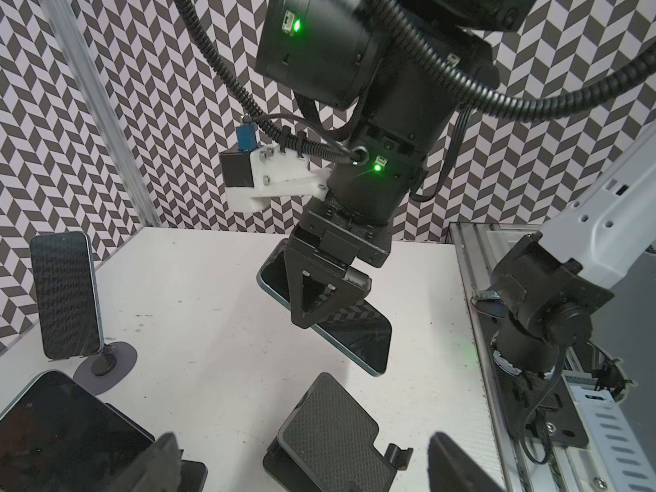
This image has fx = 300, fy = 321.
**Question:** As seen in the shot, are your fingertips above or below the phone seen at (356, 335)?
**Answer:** below

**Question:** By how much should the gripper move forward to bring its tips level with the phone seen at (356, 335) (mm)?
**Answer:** 170 mm

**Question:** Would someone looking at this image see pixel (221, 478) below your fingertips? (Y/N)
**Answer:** Y

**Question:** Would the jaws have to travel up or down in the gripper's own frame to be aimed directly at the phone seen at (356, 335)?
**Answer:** down

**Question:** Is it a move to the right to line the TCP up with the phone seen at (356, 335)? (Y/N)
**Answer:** Y

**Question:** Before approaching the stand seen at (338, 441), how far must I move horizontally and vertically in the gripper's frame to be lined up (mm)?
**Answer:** 35 mm to the right, 134 mm down

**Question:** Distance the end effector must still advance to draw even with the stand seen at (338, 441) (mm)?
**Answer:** 99 mm

